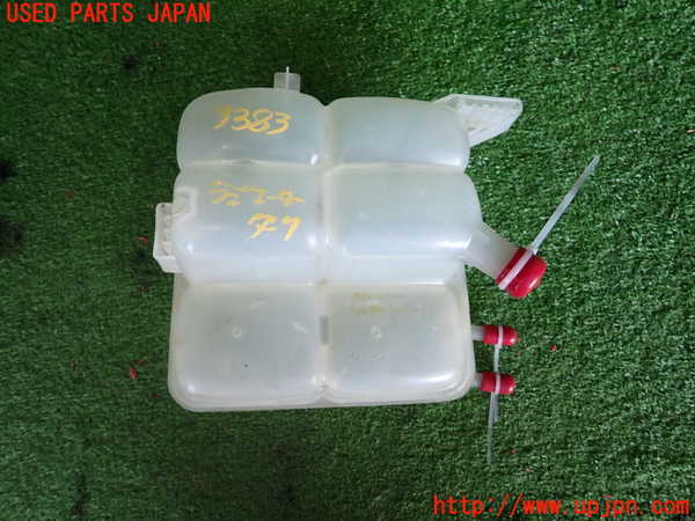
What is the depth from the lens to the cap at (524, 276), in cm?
39.0
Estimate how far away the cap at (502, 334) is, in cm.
38.0
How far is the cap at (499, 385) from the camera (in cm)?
37.2
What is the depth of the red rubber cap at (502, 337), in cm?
38.0
